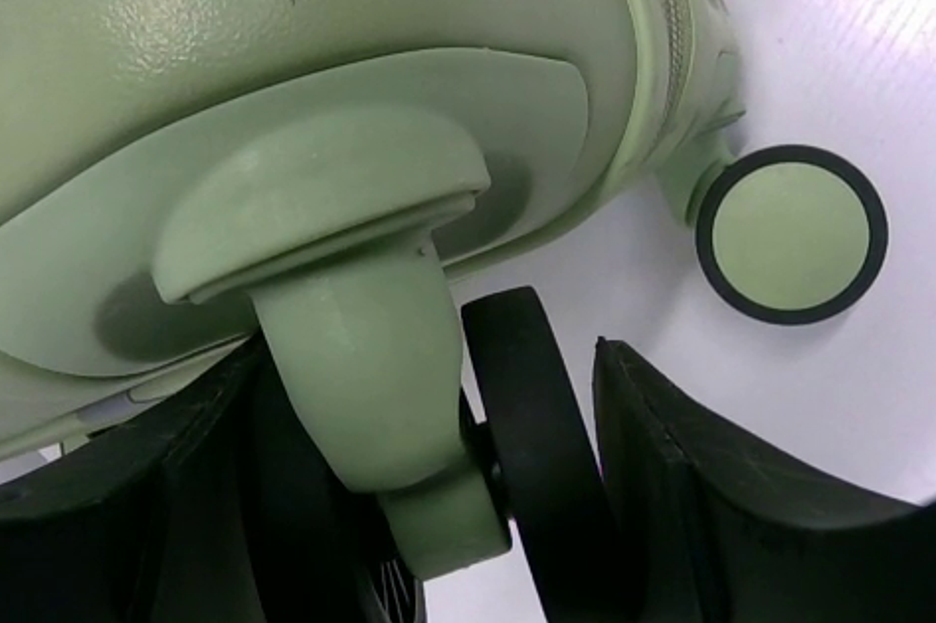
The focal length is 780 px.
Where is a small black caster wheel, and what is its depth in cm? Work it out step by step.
Location: (549, 479)
Edge pixels: (495, 482), (593, 450)
Apparent size = √((593 − 495)² + (482 − 450)²) = 103 px
True size ≈ 1.4 cm
Depth = focal length × true size ÷ apparent size = 780 × 1.4 ÷ 103 = 10.6 cm
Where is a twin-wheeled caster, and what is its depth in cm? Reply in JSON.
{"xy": [347, 612], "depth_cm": 10.3}
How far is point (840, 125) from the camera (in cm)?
26.1
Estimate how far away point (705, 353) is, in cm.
29.8
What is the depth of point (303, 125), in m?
0.085
